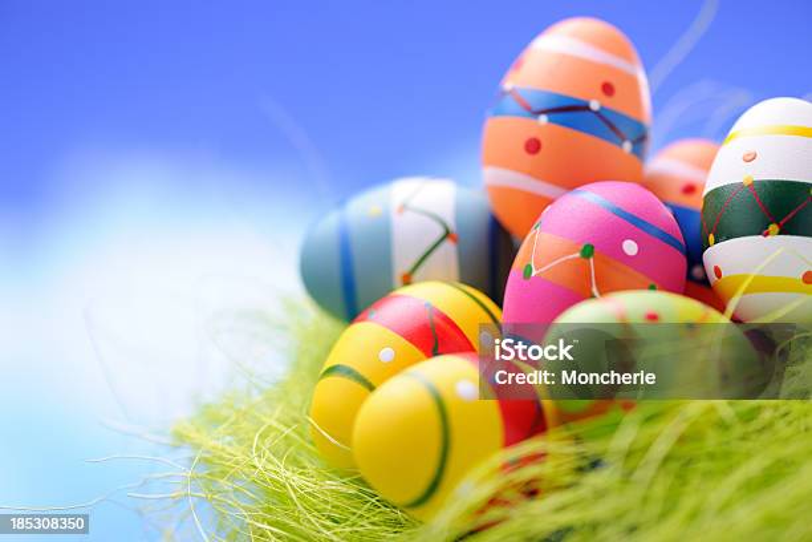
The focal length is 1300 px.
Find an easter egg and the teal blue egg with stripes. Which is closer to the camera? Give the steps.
Easter egg: at (763, 215), depth ≈ 30.7 cm
Teal blue egg with stripes: at (404, 243), depth ≈ 38.2 cm
Depths: 30.7 < 38.2
Closer to the camera: easter egg
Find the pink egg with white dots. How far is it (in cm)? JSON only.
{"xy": [595, 251], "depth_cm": 30.5}
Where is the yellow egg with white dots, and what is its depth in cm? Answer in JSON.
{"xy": [392, 352], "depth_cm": 32.0}
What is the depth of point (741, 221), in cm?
31.0
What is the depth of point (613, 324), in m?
0.280
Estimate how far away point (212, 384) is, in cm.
41.1
